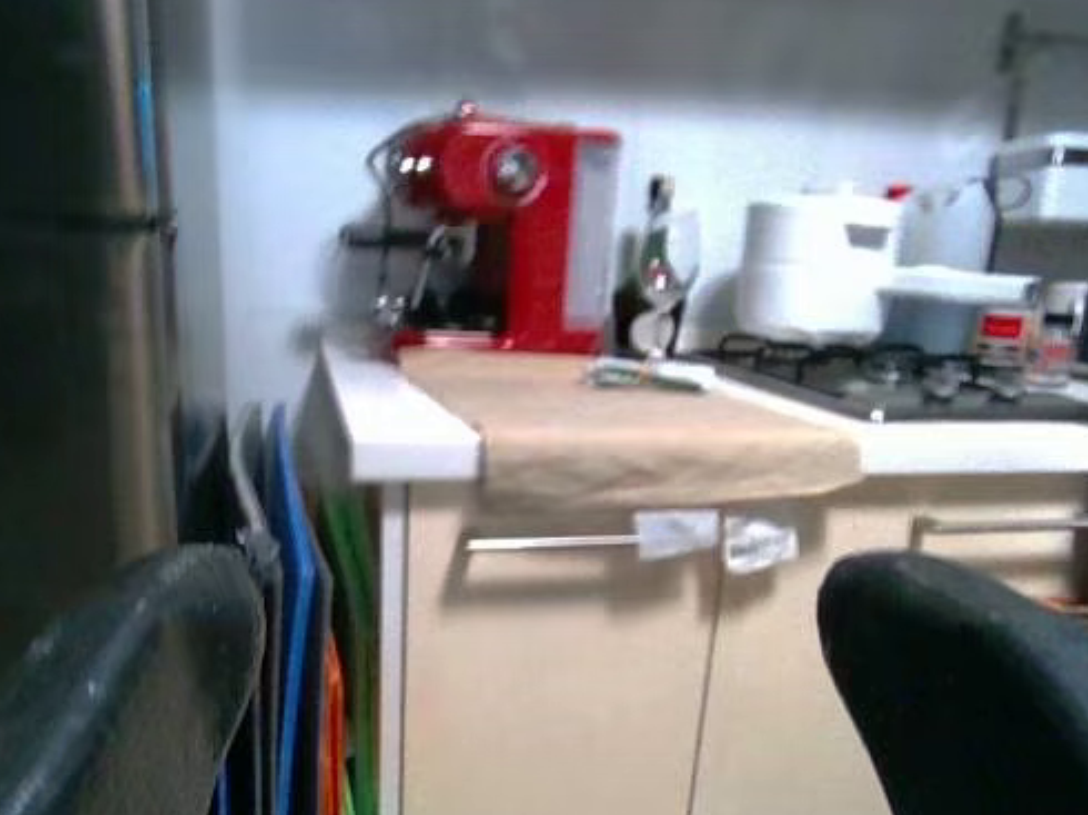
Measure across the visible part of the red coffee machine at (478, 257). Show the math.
True span ≈ 24.4 cm
Opposite edges: (475, 348), (485, 115)
Span in the image = √((485 − 475)² + (348 − 115)²) = 233 px
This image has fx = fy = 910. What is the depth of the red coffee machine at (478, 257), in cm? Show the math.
Distance = focal length × true span / span in the image = 910 × 24.4 / 233 = 95.3 cm
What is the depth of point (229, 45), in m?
1.07
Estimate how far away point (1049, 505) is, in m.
0.84
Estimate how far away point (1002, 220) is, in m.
1.31
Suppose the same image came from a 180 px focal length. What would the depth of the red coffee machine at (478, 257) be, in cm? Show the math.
Distance = focal length × true span / span in the image = 180 × 24.4 / 233 = 18.8 cm
